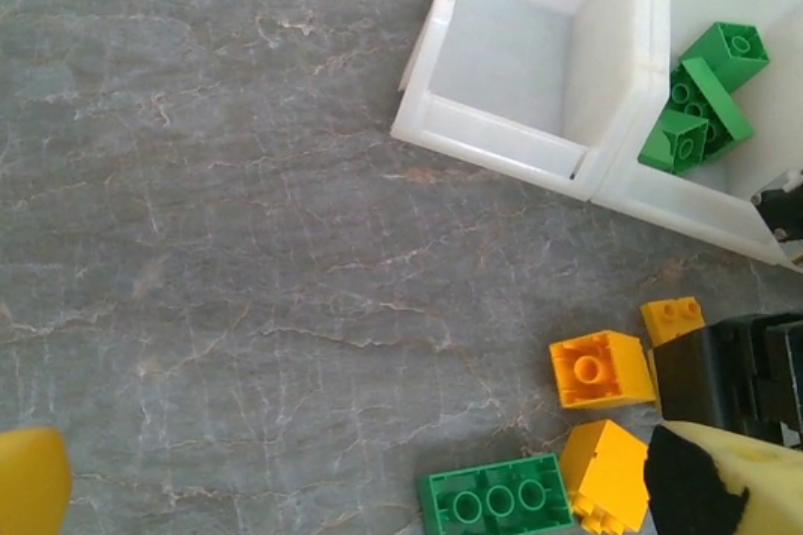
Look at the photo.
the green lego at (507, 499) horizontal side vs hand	right
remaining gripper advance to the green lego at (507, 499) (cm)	12.0
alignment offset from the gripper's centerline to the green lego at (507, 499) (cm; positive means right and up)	7.1, -15.1
